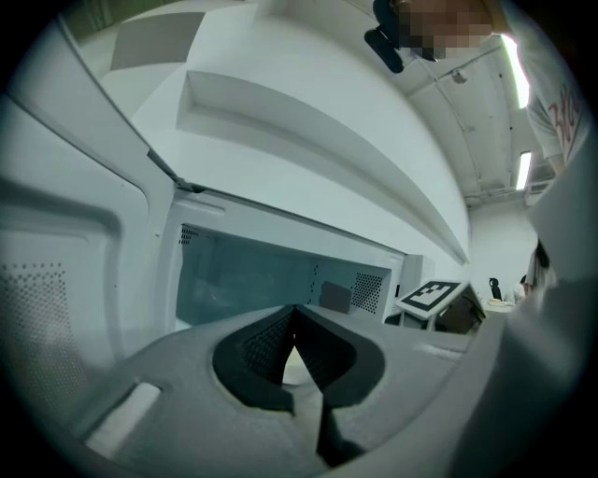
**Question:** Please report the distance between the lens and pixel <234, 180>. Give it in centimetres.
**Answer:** It's about 43.0 cm away.

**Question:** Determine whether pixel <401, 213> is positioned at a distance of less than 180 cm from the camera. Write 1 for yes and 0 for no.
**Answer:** 1

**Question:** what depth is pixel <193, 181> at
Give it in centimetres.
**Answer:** The depth is 37.7 cm.

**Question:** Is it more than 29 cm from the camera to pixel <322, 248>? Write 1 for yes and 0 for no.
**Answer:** 0

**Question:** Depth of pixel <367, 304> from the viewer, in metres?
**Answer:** The camera is 0.226 m from pixel <367, 304>.

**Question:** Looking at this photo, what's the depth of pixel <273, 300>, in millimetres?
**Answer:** Pixel <273, 300> sits about 386 mm away.

